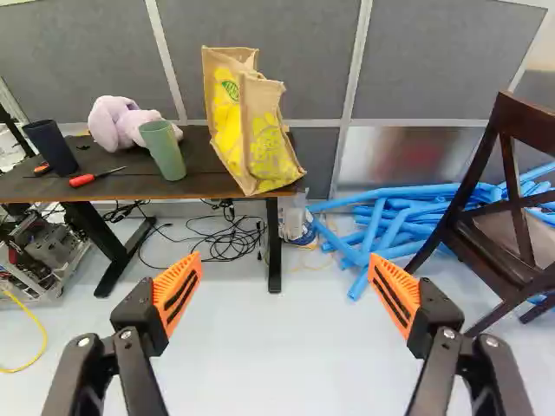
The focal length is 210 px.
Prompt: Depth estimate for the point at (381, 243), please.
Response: 113.5 centimetres

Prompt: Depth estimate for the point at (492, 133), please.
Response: 58.0 centimetres

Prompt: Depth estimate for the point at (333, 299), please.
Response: 104.0 centimetres

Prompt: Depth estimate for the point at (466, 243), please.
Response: 76.7 centimetres

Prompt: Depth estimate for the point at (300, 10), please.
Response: 84.9 centimetres

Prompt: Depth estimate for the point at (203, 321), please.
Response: 96.4 centimetres

